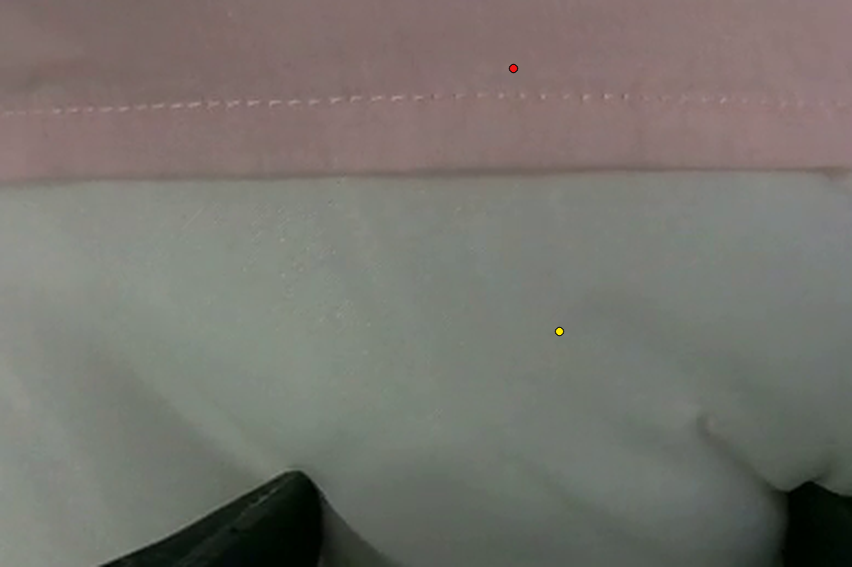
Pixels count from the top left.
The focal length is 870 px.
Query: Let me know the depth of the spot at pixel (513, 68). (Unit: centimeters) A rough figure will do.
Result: 12
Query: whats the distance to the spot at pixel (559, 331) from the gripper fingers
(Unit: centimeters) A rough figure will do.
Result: 4
